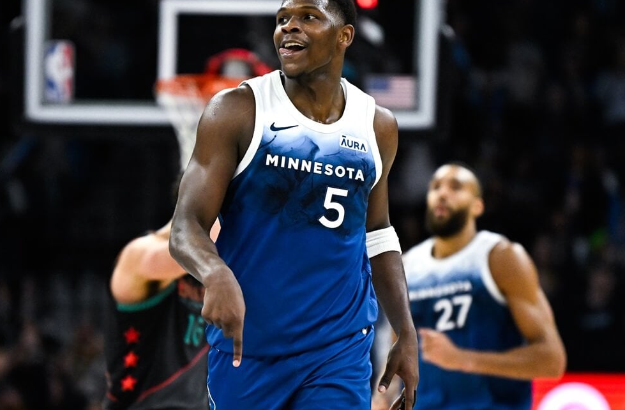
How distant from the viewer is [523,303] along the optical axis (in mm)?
11322

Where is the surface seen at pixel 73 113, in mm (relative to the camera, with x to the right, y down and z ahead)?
(-1467, -563, 14818)

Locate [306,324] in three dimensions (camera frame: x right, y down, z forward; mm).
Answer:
(-19, 355, 7150)

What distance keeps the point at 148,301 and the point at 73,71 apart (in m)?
5.95

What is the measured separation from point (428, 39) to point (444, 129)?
0.61 meters

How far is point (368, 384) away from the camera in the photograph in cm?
753

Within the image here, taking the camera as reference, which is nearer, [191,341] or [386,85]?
[191,341]

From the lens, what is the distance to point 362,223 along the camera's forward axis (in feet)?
24.3

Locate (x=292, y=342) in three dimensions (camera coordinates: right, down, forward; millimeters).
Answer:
(-59, 407, 7143)

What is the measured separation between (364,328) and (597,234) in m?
15.5

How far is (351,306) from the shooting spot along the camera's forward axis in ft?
24.2

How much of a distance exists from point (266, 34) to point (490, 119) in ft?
31.0

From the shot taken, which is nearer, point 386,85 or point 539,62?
point 386,85

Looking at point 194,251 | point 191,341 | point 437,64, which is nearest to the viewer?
point 194,251

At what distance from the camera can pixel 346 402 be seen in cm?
719

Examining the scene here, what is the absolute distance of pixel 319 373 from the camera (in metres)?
7.17

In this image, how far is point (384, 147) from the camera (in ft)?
25.0

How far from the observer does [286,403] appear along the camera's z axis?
718 centimetres

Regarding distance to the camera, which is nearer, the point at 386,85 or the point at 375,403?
the point at 375,403

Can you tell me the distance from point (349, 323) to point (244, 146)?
2.28 feet

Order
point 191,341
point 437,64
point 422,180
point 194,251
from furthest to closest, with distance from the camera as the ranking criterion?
1. point 422,180
2. point 437,64
3. point 191,341
4. point 194,251

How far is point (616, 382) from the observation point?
1522cm

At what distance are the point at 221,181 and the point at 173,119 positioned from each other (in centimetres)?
774
